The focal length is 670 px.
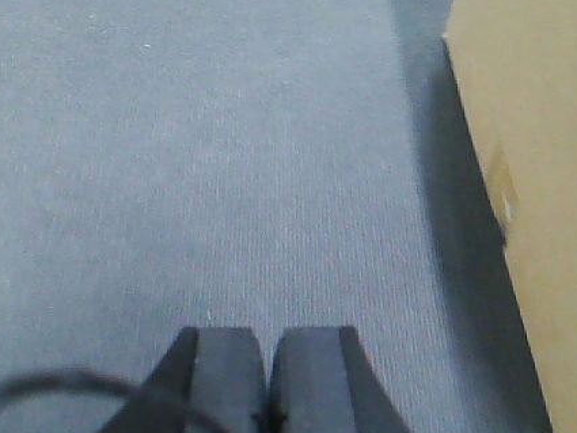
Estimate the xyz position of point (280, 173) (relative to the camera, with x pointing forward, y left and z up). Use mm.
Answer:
(393, 5, 26)

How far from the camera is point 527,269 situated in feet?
1.084

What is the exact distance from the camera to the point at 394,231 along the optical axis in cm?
37.4

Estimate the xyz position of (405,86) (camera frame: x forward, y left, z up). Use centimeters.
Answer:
(44.1, -7.6, 8.6)

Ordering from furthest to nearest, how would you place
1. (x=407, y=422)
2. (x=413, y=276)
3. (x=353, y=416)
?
(x=413, y=276) → (x=407, y=422) → (x=353, y=416)

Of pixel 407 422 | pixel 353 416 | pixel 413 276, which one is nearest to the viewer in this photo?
pixel 353 416

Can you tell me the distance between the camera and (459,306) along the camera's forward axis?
350 mm

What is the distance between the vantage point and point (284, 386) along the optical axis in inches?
3.64

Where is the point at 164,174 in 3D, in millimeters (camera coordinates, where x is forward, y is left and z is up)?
(388, 72, 25)

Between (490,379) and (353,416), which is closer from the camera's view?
(353,416)

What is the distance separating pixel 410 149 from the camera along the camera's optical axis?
1.342 feet

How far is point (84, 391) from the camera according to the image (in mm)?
313

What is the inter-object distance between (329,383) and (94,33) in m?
0.415

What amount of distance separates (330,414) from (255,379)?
0.013 meters

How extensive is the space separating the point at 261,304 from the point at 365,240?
0.227 ft

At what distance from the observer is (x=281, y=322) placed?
339 millimetres

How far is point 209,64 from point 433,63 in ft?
0.496

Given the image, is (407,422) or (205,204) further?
(205,204)

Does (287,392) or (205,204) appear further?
(205,204)

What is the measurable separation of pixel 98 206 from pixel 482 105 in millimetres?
225

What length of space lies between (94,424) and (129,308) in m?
0.058

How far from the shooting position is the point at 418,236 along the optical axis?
373 millimetres

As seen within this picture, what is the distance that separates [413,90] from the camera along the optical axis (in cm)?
43.9
